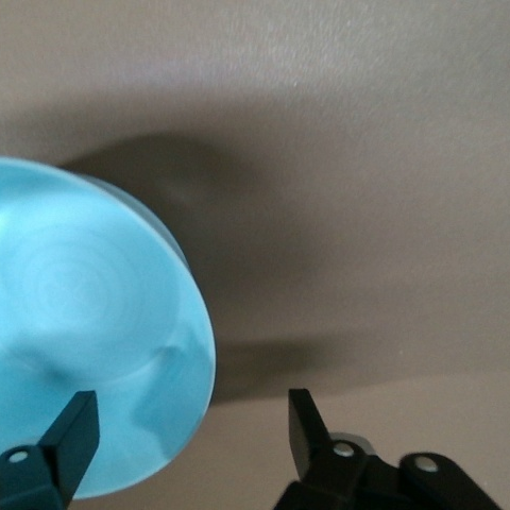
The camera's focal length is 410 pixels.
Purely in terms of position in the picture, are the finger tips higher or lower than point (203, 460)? The finger tips are higher in the picture.
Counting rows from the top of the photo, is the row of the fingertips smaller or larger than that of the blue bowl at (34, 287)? The row number is larger for the fingertips.
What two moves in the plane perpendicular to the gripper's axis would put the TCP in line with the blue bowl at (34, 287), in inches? Move the gripper 2.6in left and 1.8in up.
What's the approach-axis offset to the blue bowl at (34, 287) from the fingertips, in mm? About 10mm, forward only.
